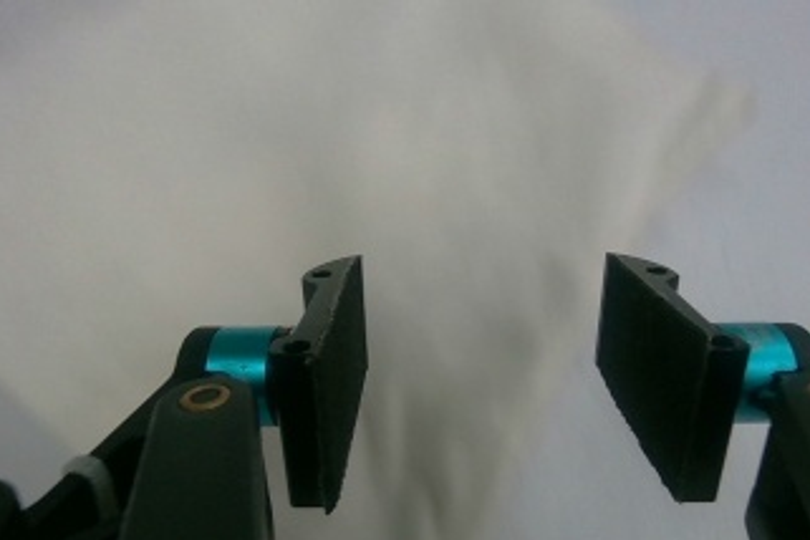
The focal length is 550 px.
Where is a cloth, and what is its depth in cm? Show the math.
Location: (200, 145)
Endpoints: (23, 46), (564, 377)
Size in pixels = √((564 − 23)² + (377 − 46)²) = 634 px
Physical size ≈ 20.3 cm
Depth = focal length × physical size ÷ size in pixels = 550 × 20.3 ÷ 634 = 17.6 cm
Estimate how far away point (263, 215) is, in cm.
16.5
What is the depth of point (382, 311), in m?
0.16
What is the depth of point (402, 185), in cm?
17.6
